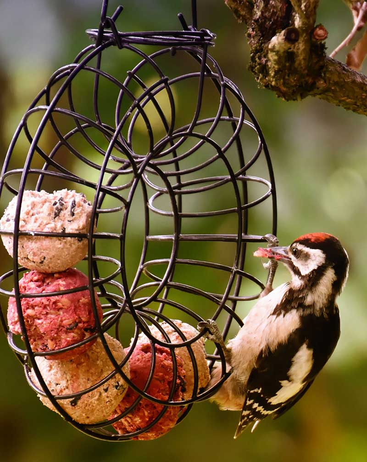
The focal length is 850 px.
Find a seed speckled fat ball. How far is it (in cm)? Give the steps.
Pixel: (85, 379)
Endpoints: (39, 395), (128, 373)
Size in the image = sqrt((128 - 39)^2 + (395 - 373)^2) = 92 px
True size: about 5.7 cm
Distance = focal length * true size / size in the image = 850 * 5.7 / 92 = 52.7 cm
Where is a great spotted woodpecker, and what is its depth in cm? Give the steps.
Pixel: (284, 333)
Endpoints: (235, 436), (333, 236)
Size in the image = sqrt((333 - 235)^2 + (436 - 236)^2) = 223 px
True size: about 16.9 cm
Distance = focal length * true size / size in the image = 850 * 16.9 / 223 = 64.4 cm
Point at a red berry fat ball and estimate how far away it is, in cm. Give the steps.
Pixel: (153, 390)
Endpoints: (141, 439), (160, 346)
Size in the image = sqrt((160 - 141)^2 + (439 - 346)^2) = 95 px
True size: about 6.2 cm
Distance = focal length * true size / size in the image = 850 * 6.2 / 95 = 55.5 cm
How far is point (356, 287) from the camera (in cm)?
88.5
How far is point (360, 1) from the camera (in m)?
0.590
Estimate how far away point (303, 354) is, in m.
0.636
